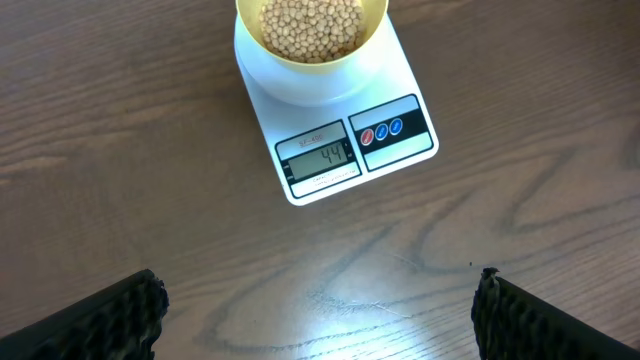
estimated depth of the white scale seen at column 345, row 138: 12 in
the blue button seen at column 396, row 124 lateral displacement from the jaws: 3 in right
the display from gripper fingertips: 8 in
